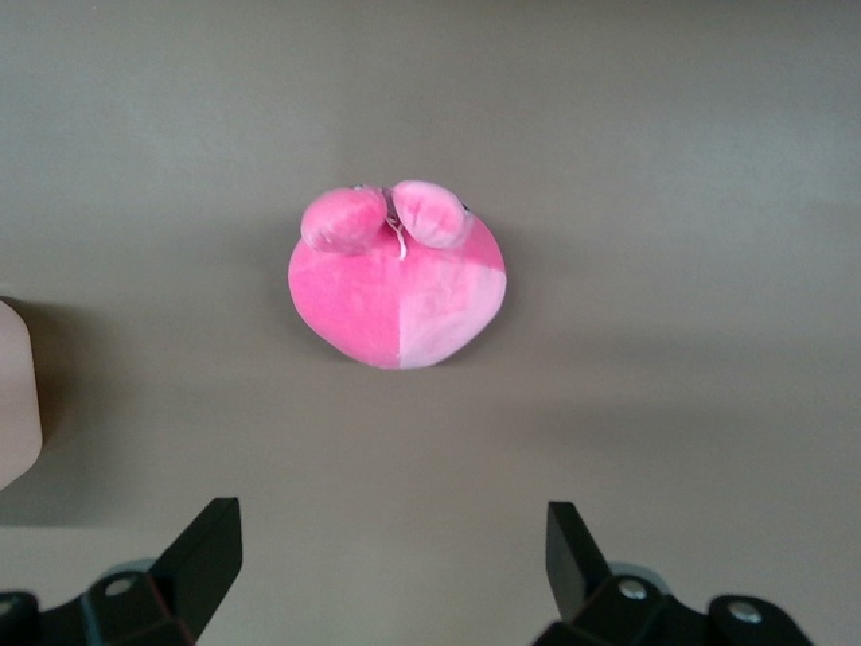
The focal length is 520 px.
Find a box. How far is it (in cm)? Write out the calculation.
Location: (14, 404)
Opposite edges: (21, 315), (21, 475)
Span in the image = 475 - 315 = 160 px
Physical span ≈ 15.8 cm
Distance from the camera = focal length × physical span / span in the image = 520 × 15.8 / 160 = 51.4 cm
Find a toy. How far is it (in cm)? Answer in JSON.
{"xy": [398, 275], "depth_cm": 37.1}
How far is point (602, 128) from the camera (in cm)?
49.0
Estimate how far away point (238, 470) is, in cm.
56.3
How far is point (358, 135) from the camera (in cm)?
49.1
